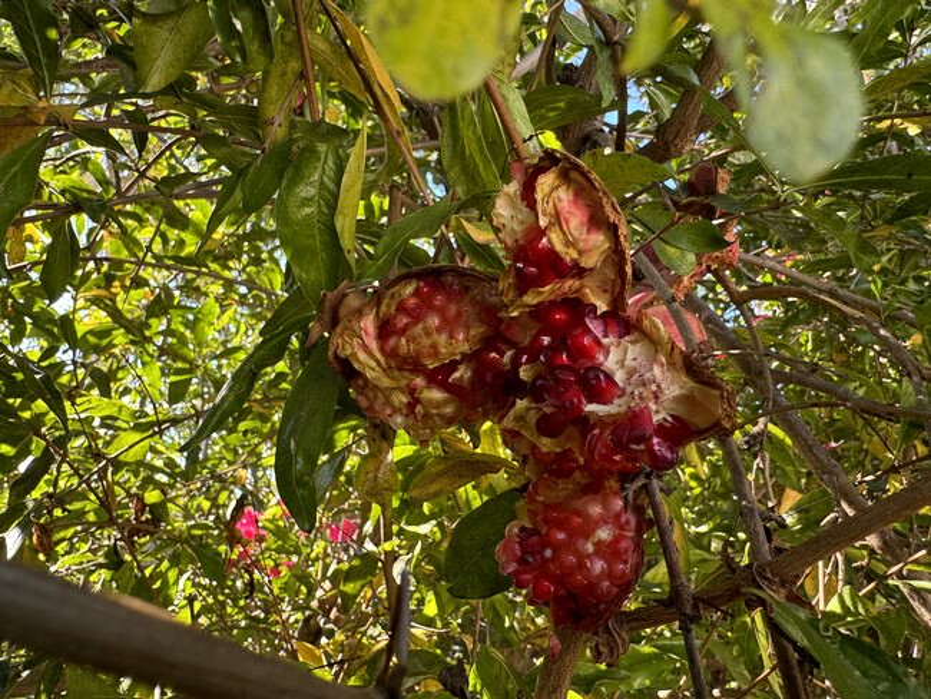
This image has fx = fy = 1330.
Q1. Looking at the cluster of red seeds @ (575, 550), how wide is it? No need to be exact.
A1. 4 cm

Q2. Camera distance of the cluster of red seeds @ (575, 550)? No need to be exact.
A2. 35 cm

